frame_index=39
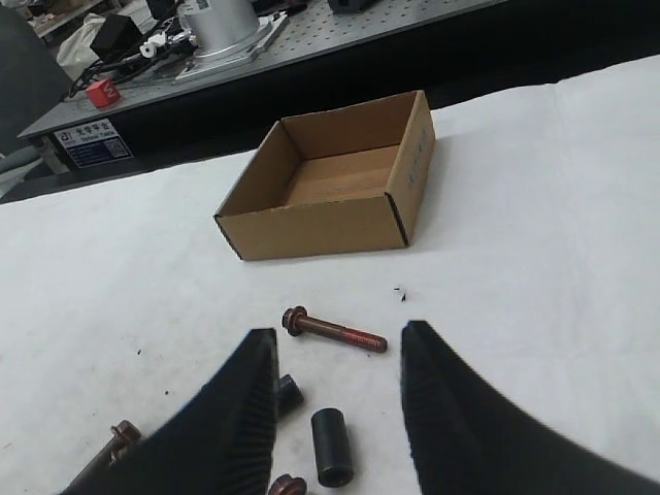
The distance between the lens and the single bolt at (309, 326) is 0.33 meters.
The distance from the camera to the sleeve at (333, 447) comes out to 0.25 meters.
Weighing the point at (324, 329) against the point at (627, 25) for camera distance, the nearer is the point at (324, 329).
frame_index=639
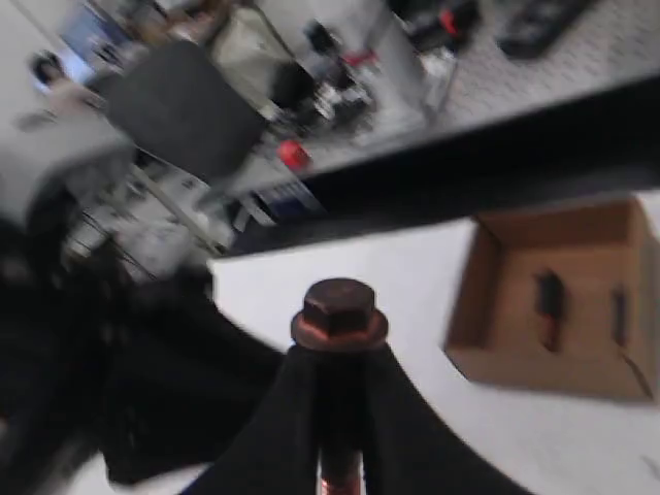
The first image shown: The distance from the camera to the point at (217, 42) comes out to 0.70 meters.
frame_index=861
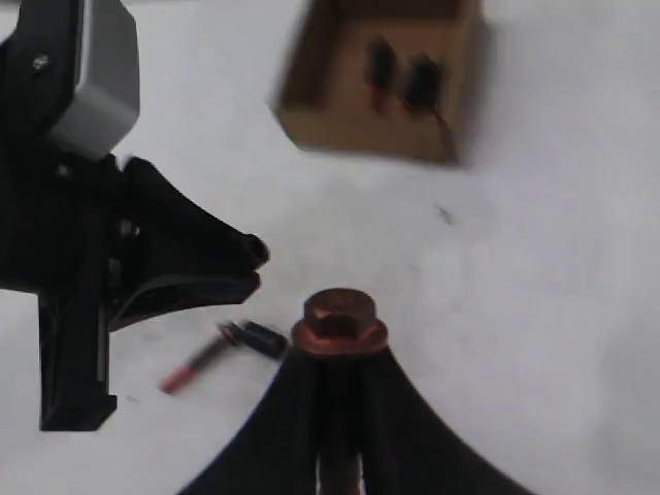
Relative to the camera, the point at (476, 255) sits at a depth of 0.34 meters.
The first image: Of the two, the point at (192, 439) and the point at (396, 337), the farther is the point at (396, 337).
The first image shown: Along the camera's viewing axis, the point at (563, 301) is 0.28 meters out.
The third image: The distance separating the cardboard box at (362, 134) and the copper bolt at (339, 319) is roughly 0.29 meters.
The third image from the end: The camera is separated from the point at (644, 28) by 0.51 meters.
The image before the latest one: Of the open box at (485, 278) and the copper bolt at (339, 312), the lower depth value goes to the copper bolt.
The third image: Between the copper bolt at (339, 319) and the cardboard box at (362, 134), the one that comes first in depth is the copper bolt.
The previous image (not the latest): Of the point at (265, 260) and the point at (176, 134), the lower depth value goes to the point at (265, 260).
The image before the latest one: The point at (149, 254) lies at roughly 2.96 meters from the camera.
